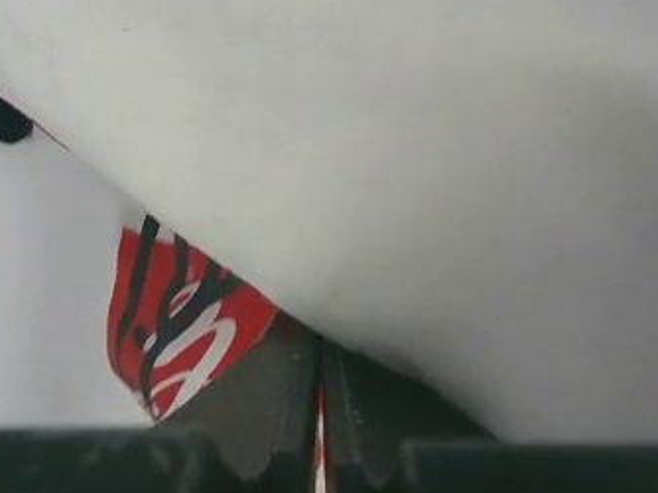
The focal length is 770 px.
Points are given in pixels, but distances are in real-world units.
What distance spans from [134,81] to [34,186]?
1.459 ft

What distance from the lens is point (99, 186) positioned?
0.43 m

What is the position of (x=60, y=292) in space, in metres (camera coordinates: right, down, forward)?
(-0.177, 0.030, 0.507)

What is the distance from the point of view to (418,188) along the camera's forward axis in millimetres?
103

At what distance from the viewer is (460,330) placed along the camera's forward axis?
0.10m

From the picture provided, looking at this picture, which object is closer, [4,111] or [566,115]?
[566,115]

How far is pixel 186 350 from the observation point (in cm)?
23.8

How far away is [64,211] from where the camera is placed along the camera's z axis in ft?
1.59

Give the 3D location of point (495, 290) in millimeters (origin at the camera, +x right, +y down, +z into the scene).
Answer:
(21, 6, 100)

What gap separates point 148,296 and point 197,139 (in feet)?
0.53

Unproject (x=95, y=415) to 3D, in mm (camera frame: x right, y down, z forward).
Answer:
(-141, 101, 468)

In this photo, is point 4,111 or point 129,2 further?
point 4,111

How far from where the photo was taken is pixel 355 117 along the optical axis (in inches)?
4.20

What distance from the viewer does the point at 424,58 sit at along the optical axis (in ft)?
0.34

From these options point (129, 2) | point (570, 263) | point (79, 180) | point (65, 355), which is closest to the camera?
point (570, 263)

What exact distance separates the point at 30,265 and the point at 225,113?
0.49m

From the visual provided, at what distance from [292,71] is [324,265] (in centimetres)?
2.8

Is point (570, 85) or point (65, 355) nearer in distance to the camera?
point (570, 85)

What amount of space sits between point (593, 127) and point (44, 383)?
1.732ft

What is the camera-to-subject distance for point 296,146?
0.11 meters

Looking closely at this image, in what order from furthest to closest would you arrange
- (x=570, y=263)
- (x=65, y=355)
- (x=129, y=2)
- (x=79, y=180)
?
(x=65, y=355) → (x=79, y=180) → (x=129, y=2) → (x=570, y=263)

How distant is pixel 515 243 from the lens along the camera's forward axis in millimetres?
99
